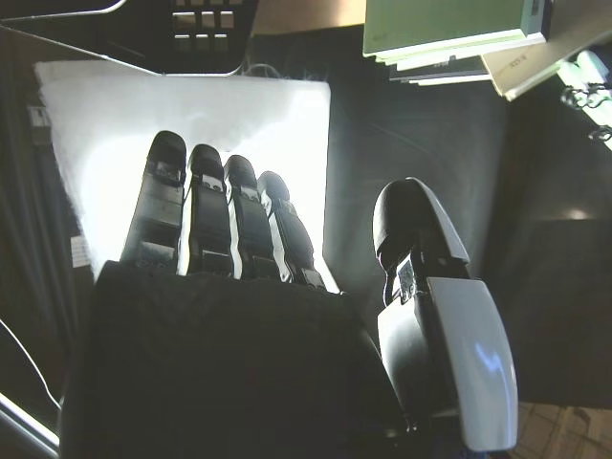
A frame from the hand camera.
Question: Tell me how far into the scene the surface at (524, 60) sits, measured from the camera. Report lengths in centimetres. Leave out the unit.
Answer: 29.5

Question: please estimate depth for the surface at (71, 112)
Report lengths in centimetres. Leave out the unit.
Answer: 40.5

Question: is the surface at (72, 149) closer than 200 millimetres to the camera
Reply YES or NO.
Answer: NO.

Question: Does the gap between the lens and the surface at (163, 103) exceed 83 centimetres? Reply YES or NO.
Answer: NO.

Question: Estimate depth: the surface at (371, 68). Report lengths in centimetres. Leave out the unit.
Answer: 81.5

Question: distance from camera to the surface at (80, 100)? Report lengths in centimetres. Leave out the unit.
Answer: 40.3

